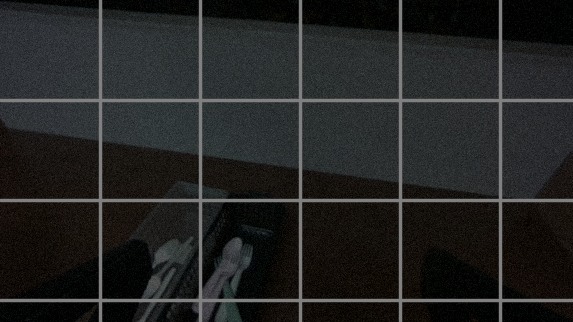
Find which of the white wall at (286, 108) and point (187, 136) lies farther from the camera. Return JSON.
{"answer": "point (187, 136)"}
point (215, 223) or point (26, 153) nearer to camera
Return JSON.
{"answer": "point (215, 223)"}
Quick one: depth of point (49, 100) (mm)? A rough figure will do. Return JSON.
{"answer_mm": 859}
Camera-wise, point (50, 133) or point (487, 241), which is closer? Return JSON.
{"answer": "point (487, 241)"}
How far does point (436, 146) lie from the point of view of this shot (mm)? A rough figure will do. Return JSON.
{"answer_mm": 715}
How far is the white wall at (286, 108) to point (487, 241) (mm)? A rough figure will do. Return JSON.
{"answer_mm": 555}
